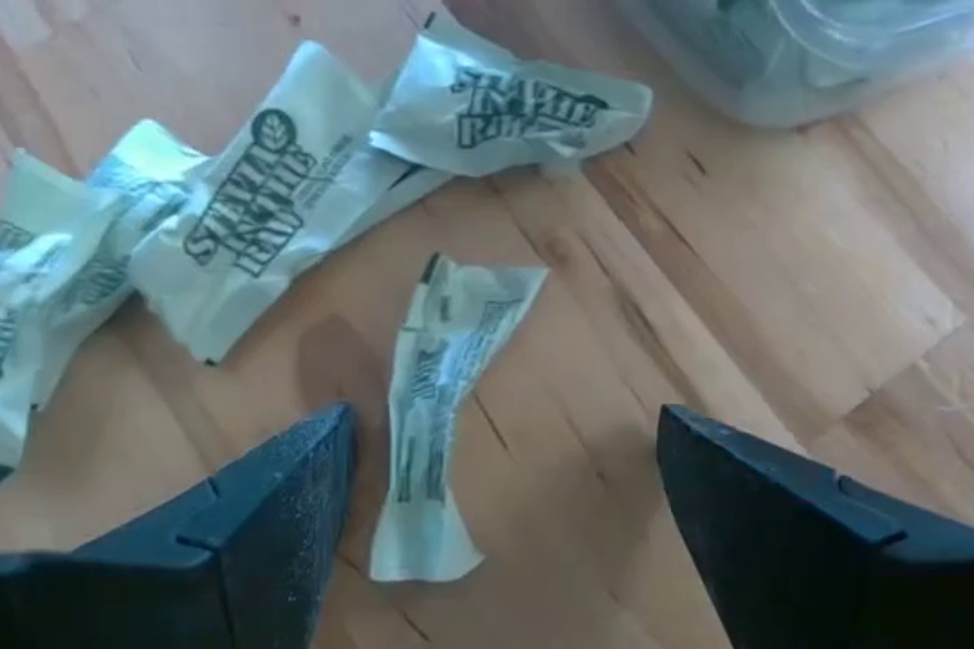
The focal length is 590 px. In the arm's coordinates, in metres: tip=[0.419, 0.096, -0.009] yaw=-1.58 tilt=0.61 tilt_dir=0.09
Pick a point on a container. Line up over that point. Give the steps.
Container: pixel (781, 60)
Spot straight below the gripper: (510, 427)
Offset right in the image: about 0.054 m
Offset up in the image: about 0.071 m
Image right, in the arm's axes = (cos(yaw), sin(yaw)) = (cos(-1.58), sin(-1.58)) = (-0.009, -1.000)
Image up, in the arm's axes = (-sin(yaw), cos(yaw)) = (1.000, -0.009)
Move = offset right * image right + offset up * image up = 0.054 * (-0.009, -1.000) + 0.071 * (1.000, -0.009) = (0.071, -0.055) m
Goal = tip + move = (0.419, 0.096) + (0.071, -0.055) = (0.490, 0.041) m
Distance to move = sqrt(0.071^2 + (-0.055)^2) = 0.090 m
Lined up before moving (within 0.02 m)? 0.090 >= 0.02, so no
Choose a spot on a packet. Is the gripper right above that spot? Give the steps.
Packet: pixel (473, 300)
Spot straight below the gripper: (510, 427)
Offset right in the image: about -0.007 m
Offset up in the image: about 0.025 m
Image right, in the arm's axes = (cos(yaw), sin(yaw)) = (cos(-1.58), sin(-1.58)) = (-0.009, -1.000)
Image up, in the arm's axes = (-sin(yaw), cos(yaw)) = (1.000, -0.009)
Move = offset right * image right + offset up * image up = -0.007 * (-0.009, -1.000) + 0.025 * (1.000, -0.009) = (0.025, 0.007) m
Goal = tip + move = (0.419, 0.096) + (0.025, 0.007) = (0.444, 0.103) m
Distance to move = sqrt(0.025^2 + 0.007^2) = 0.026 m
Lined up (within 0.02 m)? 0.026 >= 0.02, so no
